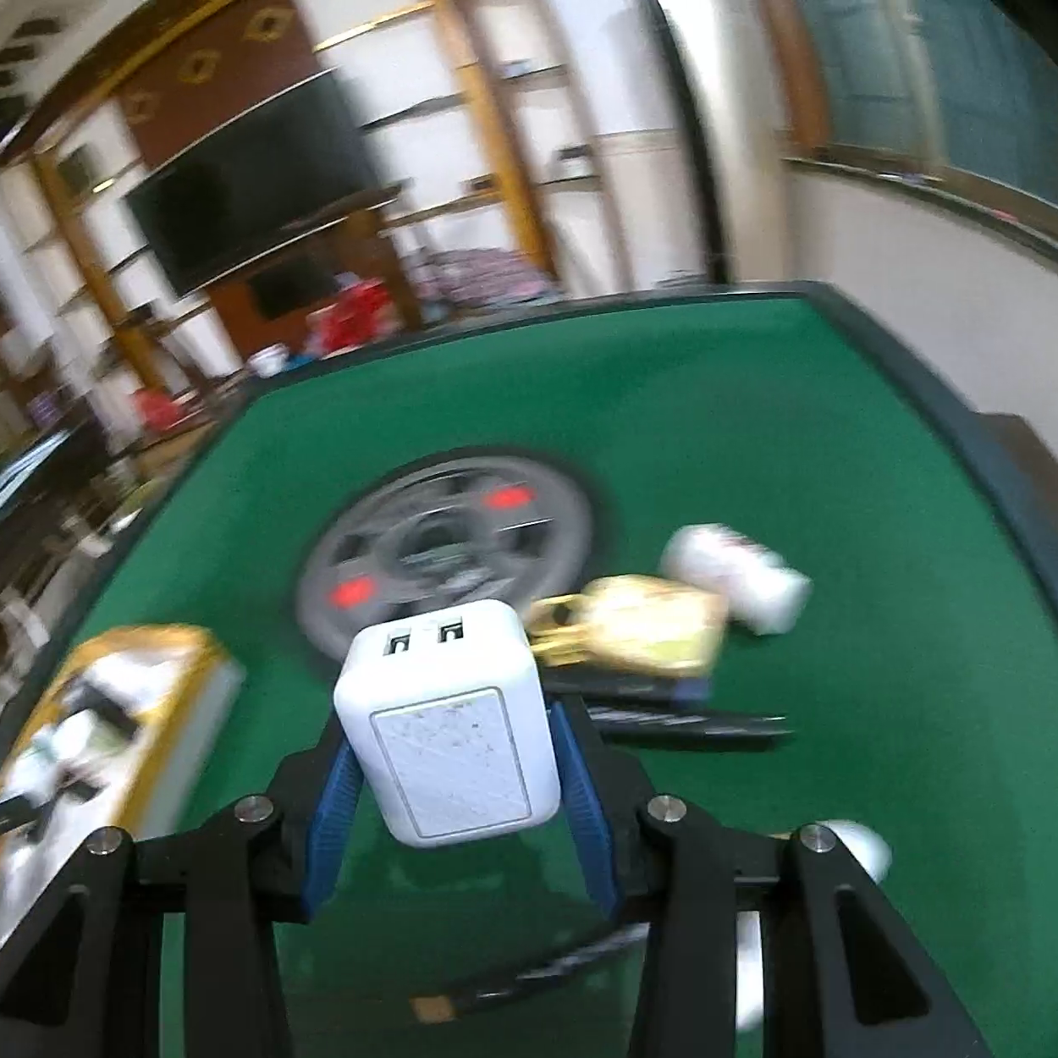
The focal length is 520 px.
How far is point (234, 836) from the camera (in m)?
0.066
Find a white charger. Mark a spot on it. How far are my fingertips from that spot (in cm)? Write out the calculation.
Where the fingertips would meet: at (463, 714), depth ≈ 12.9 cm
White charger: at (442, 712), depth ≈ 9.2 cm
Forward = object depth − fingertip depth = 9.2 − 12.9 = -3.7 cm
Right of the fingertips ≈ -0.4 cm
Down from the fingertips ≈ -1.1 cm
Straight-line distance = √(forward² + right² + down²) = √((-3.7)² + (-0.4)² + (-1.1)²) = 3.9 cm
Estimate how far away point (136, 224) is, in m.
1.729
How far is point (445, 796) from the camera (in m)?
0.096
